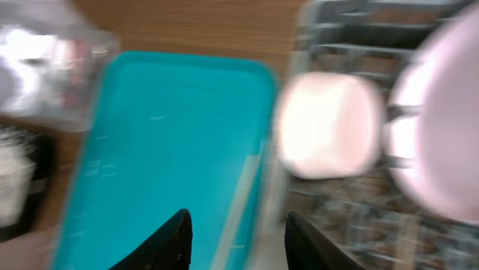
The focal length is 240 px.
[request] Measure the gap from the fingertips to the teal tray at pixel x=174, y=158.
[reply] Around 291mm.
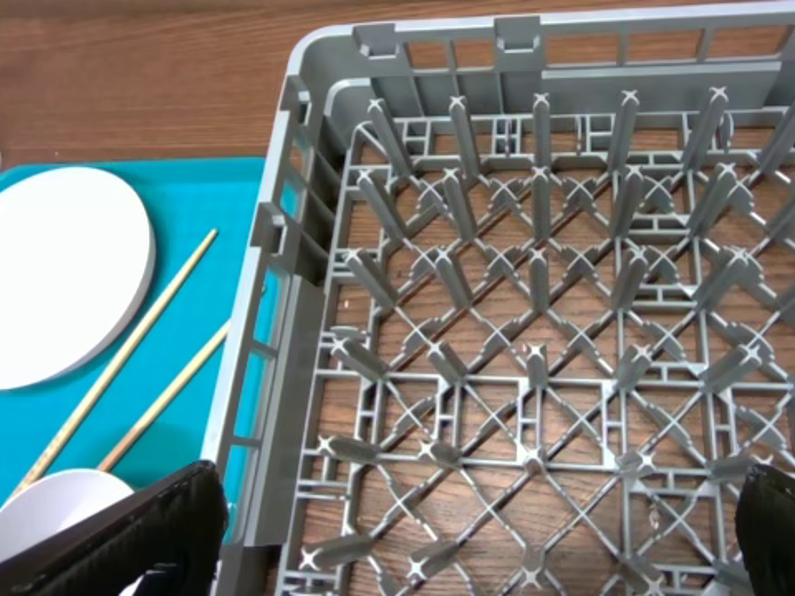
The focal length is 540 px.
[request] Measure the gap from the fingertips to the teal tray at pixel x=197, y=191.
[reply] Around 440mm.
